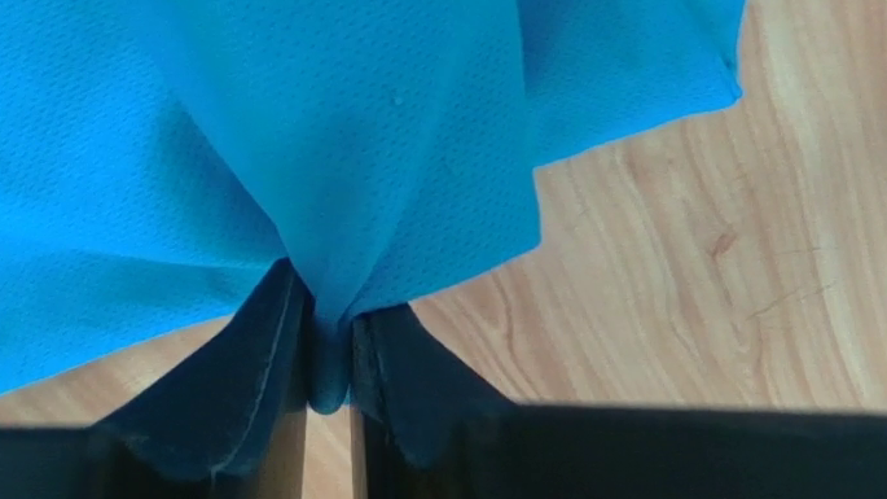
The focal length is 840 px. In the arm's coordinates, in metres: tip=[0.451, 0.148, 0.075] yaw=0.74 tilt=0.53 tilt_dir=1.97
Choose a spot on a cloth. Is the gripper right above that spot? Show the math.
Cloth: pixel (56, 92)
Going straight down, the gripper lands at: (321, 274)
Error right in the picture ≈ -0.046 m
Error up in the picture ≈ 0.026 m
Picture right, in the arm's axes = (cos(yaw), sin(yaw)) = (cos(0.74), sin(0.74)) = (0.738, 0.674)
Picture up, in the arm's axes = (-sin(yaw), cos(yaw)) = (-0.674, 0.738)
Move = error right × picture right + error up × picture up = -0.046 × (0.738, 0.674) + 0.026 × (-0.674, 0.738) = (-0.051, -0.012) m
Goal = tip + move = (0.451, 0.148) + (-0.051, -0.012) = (0.400, 0.136) m
Length of the move = √((-0.051)² + (-0.012)²) = 0.052 m
Lined up (within 0.02 m)? 0.052 ≥ 0.02, so no
